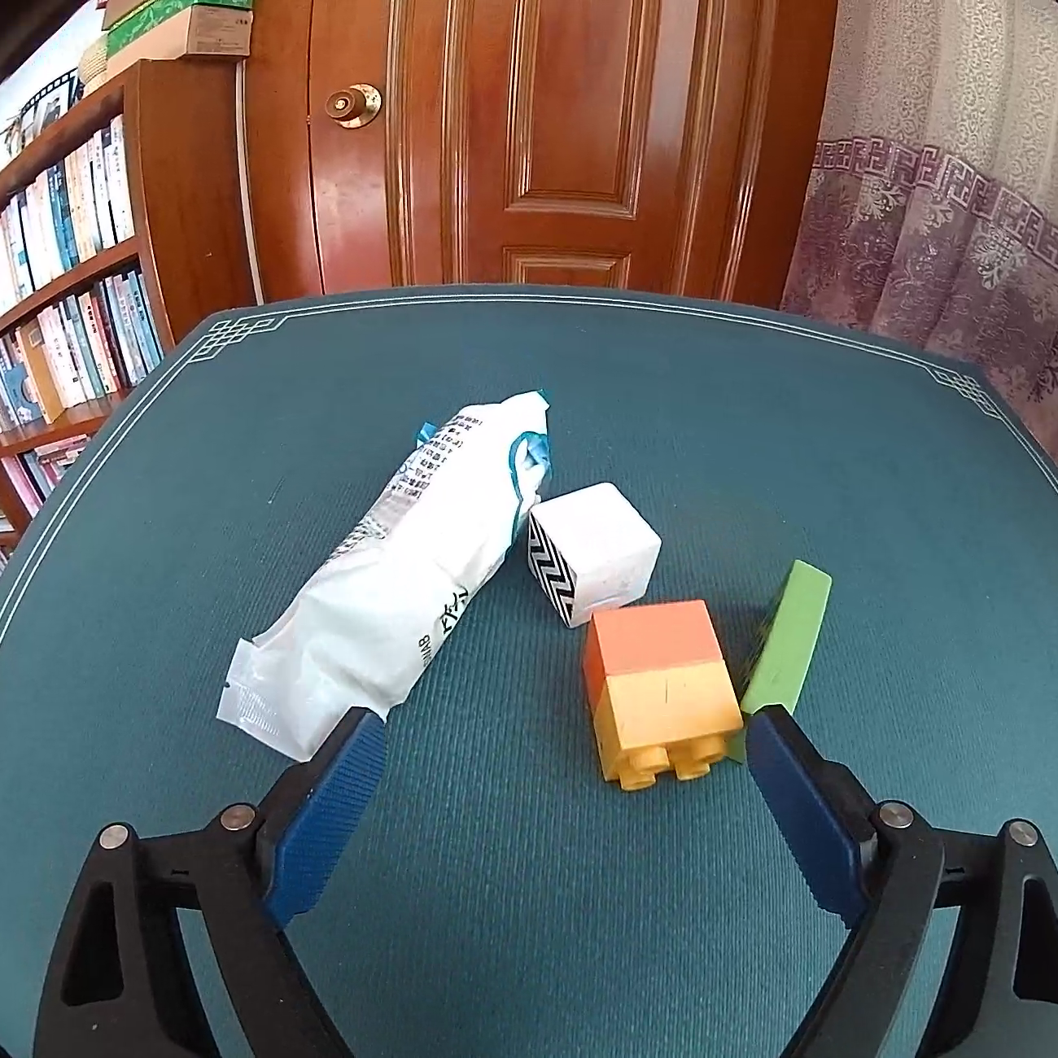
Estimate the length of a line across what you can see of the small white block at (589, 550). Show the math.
Actual size ≈ 4.0 cm
Edges: (536, 575), (647, 524)
Size in the image = √((647 - 536)² + (575 - 524)²) = 122 px
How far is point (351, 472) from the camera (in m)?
0.205
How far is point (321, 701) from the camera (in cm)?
10.6
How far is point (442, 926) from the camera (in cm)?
10.3
